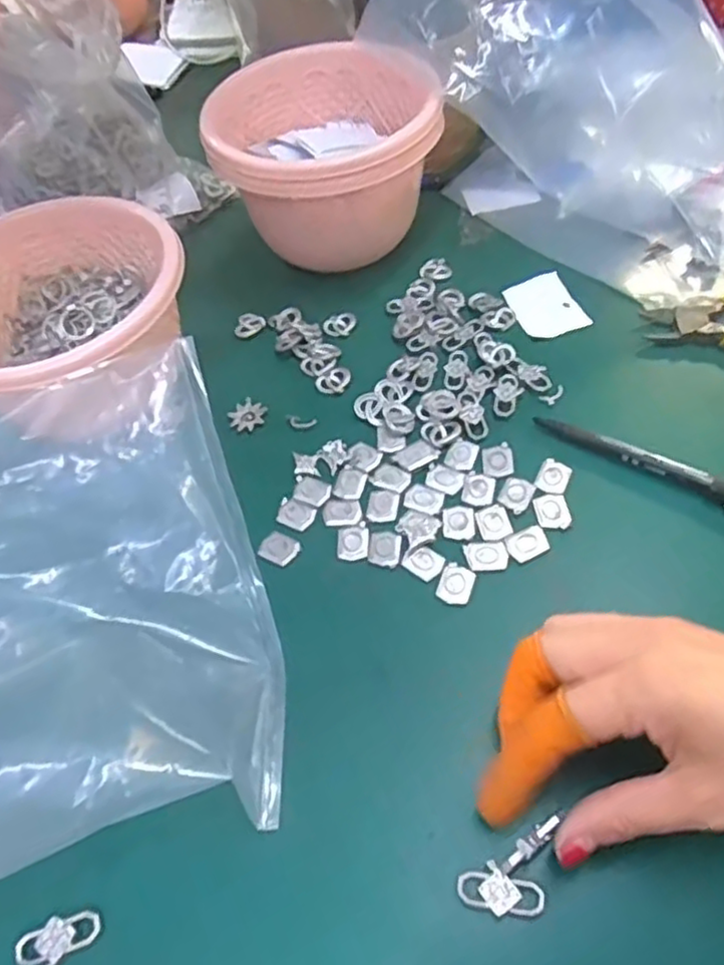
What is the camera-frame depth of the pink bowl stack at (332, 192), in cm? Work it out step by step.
Edge pixels: (199, 129), (443, 129)
Real size parallel to the image plane ≈ 16.5 cm
Size in the image = 443 − 199 = 244 px
Focal length ≈ 690 px
Depth = focal length × real size / size in the image = 690 × 16.5 / 244 = 46.7 cm
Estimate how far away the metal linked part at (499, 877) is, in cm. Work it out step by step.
Edge pixels: (456, 890), (564, 818)
Real size parallel to the image plane ≈ 4.8 cm
Size in the image = √((564 − 456)² + (890 − 818)²) = 130 px
Depth = focal length × real size / size in the image = 690 × 4.8 / 130 = 25.5 cm
